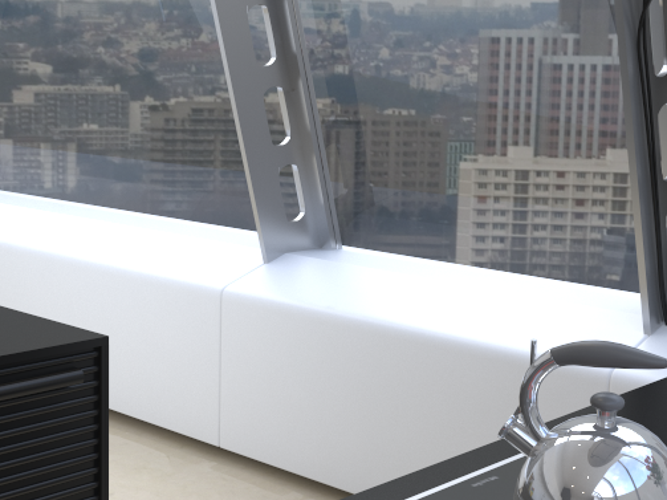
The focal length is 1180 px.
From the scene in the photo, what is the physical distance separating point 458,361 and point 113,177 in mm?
2375

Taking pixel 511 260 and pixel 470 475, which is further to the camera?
pixel 511 260

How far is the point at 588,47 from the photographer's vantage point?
3411 mm

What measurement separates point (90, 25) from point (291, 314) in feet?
5.95

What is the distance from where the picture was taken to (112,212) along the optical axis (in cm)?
539

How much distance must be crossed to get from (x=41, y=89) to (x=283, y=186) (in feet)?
5.03

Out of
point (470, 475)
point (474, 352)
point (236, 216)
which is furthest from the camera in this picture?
point (236, 216)

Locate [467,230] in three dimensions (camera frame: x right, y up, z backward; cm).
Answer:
(46, 7, -400)

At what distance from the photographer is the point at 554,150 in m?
3.63

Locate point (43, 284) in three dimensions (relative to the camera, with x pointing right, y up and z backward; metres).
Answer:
(-1.21, -0.14, -4.92)

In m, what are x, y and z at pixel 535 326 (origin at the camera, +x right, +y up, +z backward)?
(0.59, -0.22, -3.44)

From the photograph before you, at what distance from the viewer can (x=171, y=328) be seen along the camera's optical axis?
14.3ft

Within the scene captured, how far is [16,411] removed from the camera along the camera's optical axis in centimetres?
230

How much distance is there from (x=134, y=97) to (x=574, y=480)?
386cm

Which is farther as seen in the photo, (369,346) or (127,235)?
(127,235)

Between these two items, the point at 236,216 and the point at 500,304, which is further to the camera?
the point at 236,216

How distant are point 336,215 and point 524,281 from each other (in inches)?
33.4

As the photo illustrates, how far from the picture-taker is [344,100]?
4.15 meters

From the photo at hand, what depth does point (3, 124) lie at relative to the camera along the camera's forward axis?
5.77 meters

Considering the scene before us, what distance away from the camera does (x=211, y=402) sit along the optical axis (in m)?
4.25

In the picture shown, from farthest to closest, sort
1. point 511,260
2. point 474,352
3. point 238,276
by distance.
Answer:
1. point 238,276
2. point 511,260
3. point 474,352

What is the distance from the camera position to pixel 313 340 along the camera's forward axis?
3.87 meters

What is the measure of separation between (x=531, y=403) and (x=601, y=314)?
1996mm
